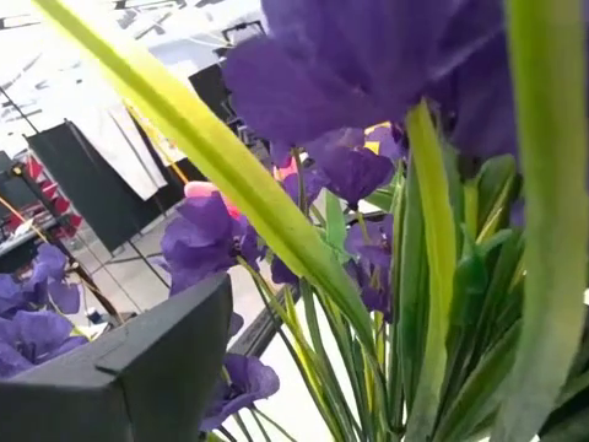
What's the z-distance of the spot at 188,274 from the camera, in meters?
about 0.131 metres
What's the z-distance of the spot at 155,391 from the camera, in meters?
about 0.069 metres
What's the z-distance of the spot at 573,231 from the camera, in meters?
about 0.056 metres
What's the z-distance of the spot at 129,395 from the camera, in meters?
about 0.062 metres
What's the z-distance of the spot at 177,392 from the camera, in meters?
about 0.077 metres
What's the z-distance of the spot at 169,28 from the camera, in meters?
about 5.383 metres
